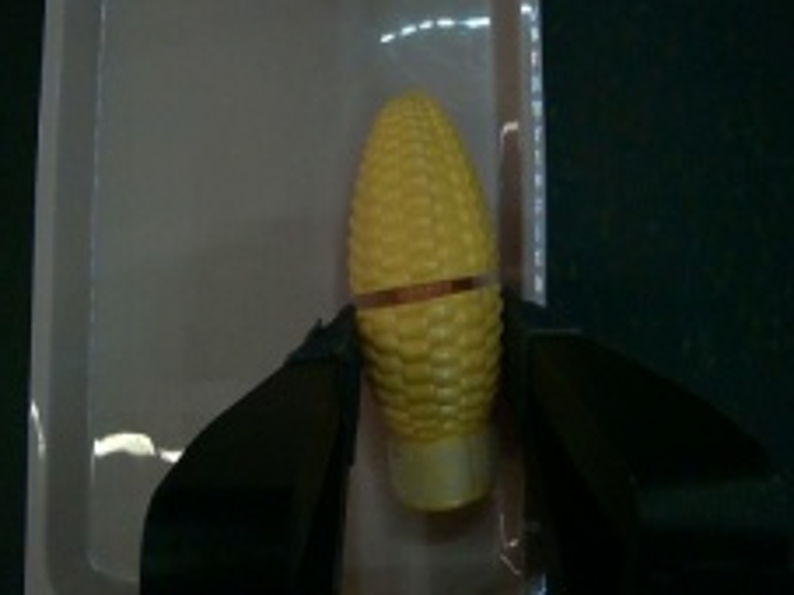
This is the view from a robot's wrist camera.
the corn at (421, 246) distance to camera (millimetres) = 129
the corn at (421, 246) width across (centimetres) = 3
